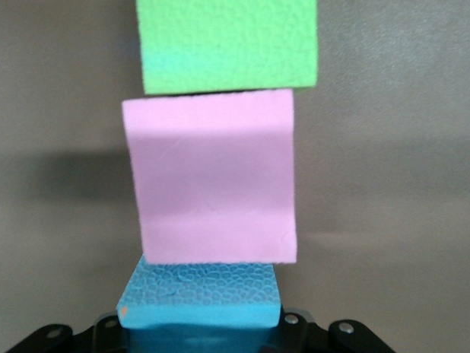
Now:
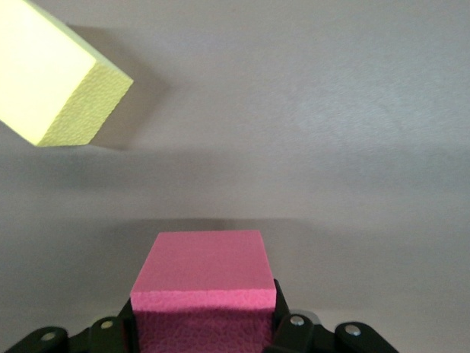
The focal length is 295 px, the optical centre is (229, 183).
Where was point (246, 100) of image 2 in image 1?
out of view
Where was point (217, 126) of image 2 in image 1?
out of view
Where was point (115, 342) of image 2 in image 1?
on the gripper
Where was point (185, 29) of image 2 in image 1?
out of view
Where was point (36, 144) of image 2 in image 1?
out of view
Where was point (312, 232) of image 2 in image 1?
out of view
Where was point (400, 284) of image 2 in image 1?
out of view
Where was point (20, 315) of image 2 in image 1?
out of view
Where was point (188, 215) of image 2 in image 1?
out of view
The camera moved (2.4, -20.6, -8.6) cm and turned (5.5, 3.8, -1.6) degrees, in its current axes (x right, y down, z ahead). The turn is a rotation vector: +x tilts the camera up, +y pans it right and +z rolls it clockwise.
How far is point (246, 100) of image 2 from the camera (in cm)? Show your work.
In image 1: out of view, so can't triangulate
Depth ≈ 20.6 cm
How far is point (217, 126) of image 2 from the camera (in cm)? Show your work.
In image 1: out of view, so can't triangulate
Depth ≈ 20.9 cm
